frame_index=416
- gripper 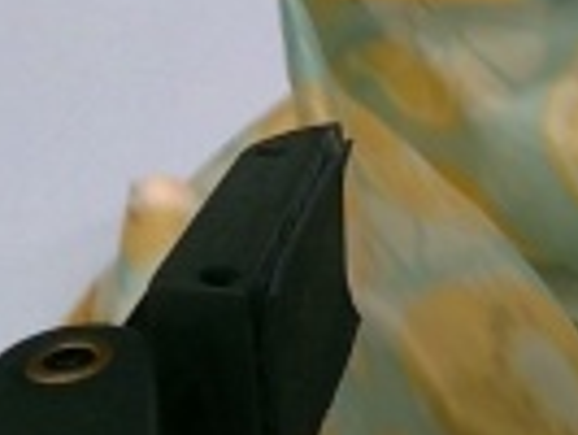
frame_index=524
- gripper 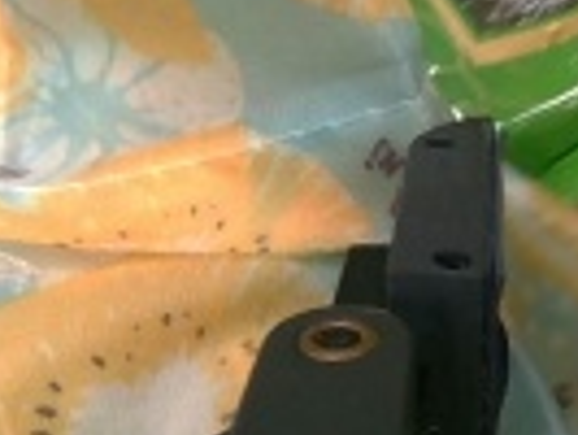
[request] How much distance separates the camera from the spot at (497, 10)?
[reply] About 5.2 inches
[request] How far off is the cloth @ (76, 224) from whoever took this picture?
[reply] About 5.7 inches
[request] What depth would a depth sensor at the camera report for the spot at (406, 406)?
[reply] About 2.6 inches
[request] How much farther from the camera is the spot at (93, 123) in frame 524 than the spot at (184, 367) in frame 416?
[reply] 2.7 inches
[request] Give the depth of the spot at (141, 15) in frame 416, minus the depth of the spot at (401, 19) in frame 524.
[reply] 7.3 inches
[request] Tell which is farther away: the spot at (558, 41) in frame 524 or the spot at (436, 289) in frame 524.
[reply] The spot at (558, 41) in frame 524
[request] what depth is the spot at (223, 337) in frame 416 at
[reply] About 3.1 inches
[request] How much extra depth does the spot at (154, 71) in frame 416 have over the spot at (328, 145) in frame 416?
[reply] About 7.8 inches
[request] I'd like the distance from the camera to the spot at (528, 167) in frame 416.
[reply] About 6.9 inches
